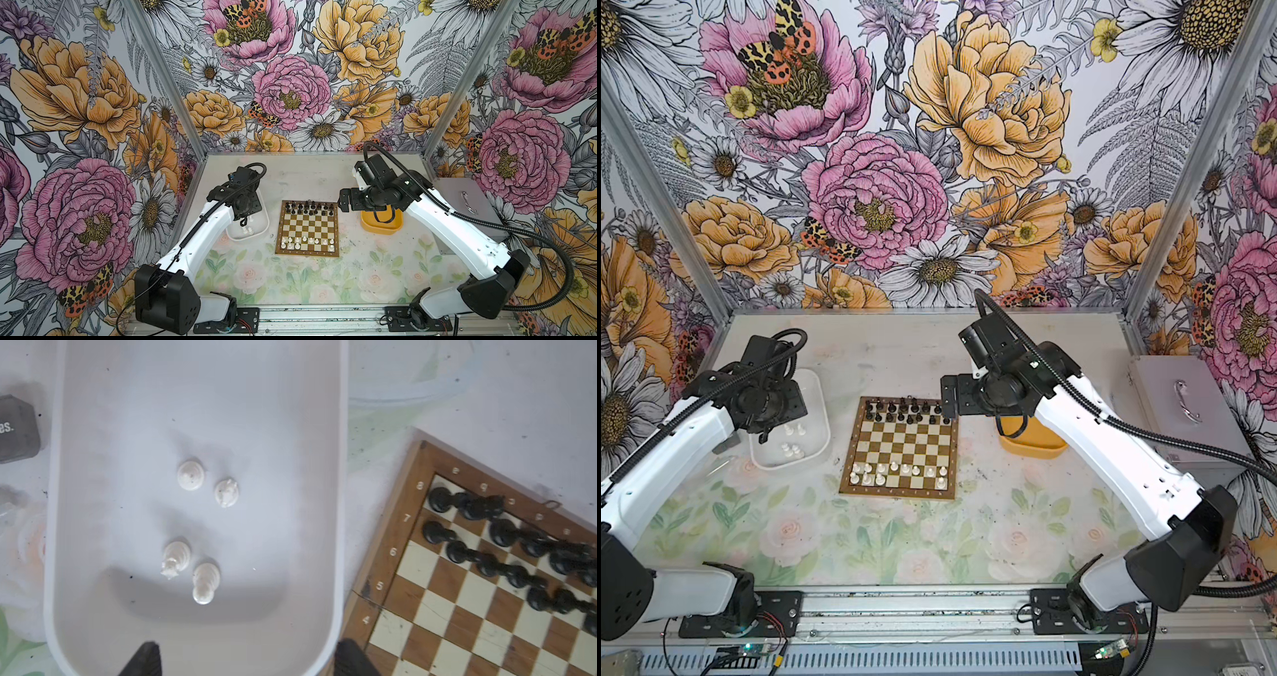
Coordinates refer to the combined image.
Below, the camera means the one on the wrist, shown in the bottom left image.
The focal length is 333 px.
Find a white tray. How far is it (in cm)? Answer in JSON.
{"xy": [198, 341], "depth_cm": 25.0}
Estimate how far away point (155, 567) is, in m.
0.243
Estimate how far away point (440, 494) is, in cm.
24.5
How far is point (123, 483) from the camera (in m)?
0.242
